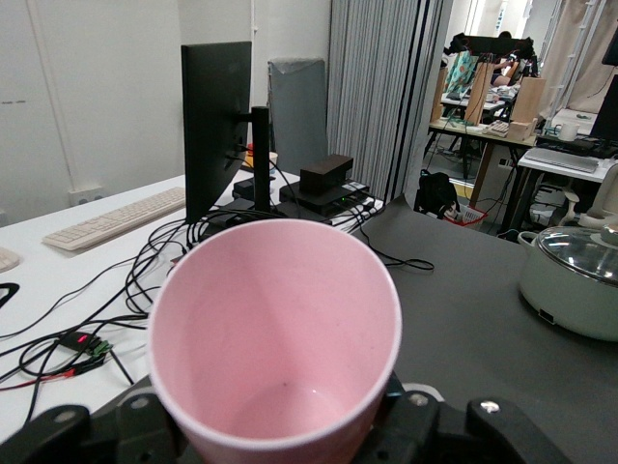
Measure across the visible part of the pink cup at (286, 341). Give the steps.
True size ≈ 6.8 cm
Edges: (149, 341), (400, 341)
Size in pixels = 400 − 149 = 251 px
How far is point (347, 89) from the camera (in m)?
2.37
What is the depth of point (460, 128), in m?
2.44
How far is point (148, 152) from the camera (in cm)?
238.8
